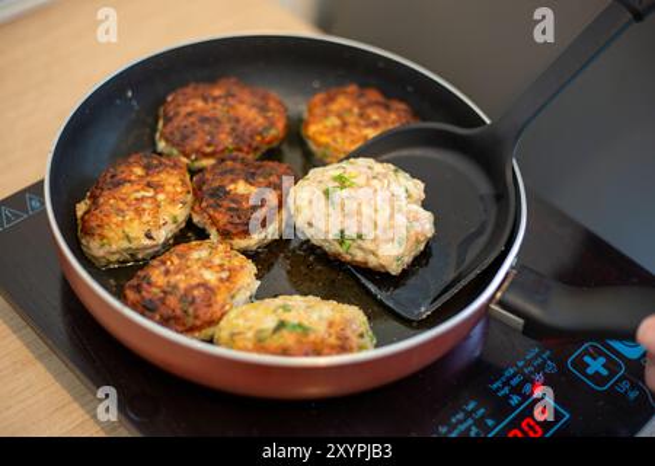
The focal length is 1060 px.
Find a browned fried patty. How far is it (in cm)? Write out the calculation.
Pixel: (192, 287)
Edges: (125, 302), (255, 273)
Apparent span = sqrt((255 - 125)^2 + (302 - 273)^2) = 133 px
Real span: about 7.4 cm
Depth = focal length * real span / apparent span = 1060 * 7.4 / 133 = 59.0 cm
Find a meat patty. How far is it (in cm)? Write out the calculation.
Pixel: (296, 326)
Edges: (219, 326), (370, 328)
Apparent span = sqrt((370 - 219)^2 + (328 - 326)^2) = 151 px
Real span: about 8.1 cm
Depth = focal length * real span / apparent span = 1060 * 8.1 / 151 = 56.9 cm
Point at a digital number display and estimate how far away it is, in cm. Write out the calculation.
Pixel: (530, 421)
Edges: (489, 434), (566, 412)
Apparent span = sqrt((566 - 489)^2 + (434 - 412)^2) = 80 px
Real span: about 4.4 cm
Depth = focal length * real span / apparent span = 1060 * 4.4 / 80 = 58.3 cm
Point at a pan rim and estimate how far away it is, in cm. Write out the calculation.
Pixel: (288, 360)
Edges: (48, 216), (515, 251)
Apparent span = sqrt((515 - 48)^2 + (251 - 216)^2) = 468 px
Real span: about 23.4 cm
Depth = focal length * real span / apparent span = 1060 * 23.4 / 468 = 53.0 cm
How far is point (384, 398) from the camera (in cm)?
58.0
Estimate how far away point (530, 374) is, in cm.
60.2
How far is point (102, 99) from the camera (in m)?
0.678
